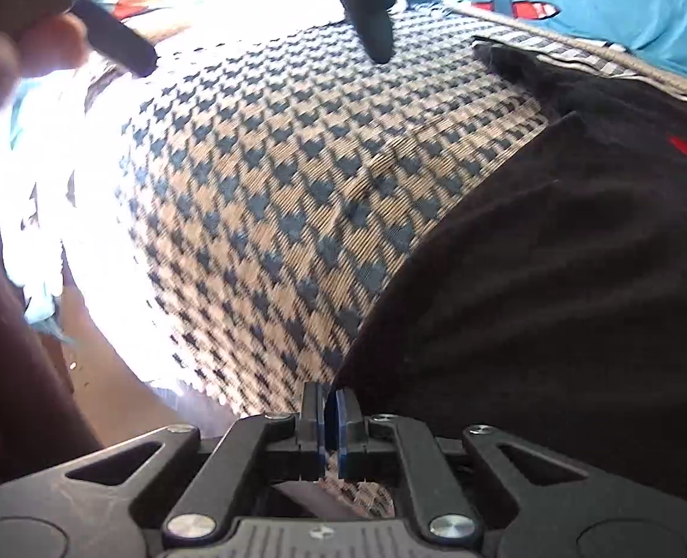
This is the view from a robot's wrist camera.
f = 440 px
So how far away from us is the black garment at pixel (x=587, y=295) in this picture? -> approximately 6.0 in
depth check: the point at (x=624, y=193) vs the point at (x=111, y=475), which is farther -> the point at (x=624, y=193)
Identify the one closer to the camera: the point at (x=661, y=246) or the point at (x=607, y=133). -> the point at (x=661, y=246)
Does the gap between the lens and the point at (x=51, y=150) exceed 30 in? (Y/N) -> N
What distance separates the point at (x=75, y=126) from the camera? -> approximately 11.3 in
Give an estimate of the distance between the black garment at pixel (x=587, y=295) and the point at (x=51, y=150). -> approximately 14.7 in
What is the distance between the point at (x=111, y=475) and the point at (x=75, y=126), measured point to point? -> approximately 12.4 in
Depth of the point at (x=520, y=99) from the viewer? -> approximately 11.8 in
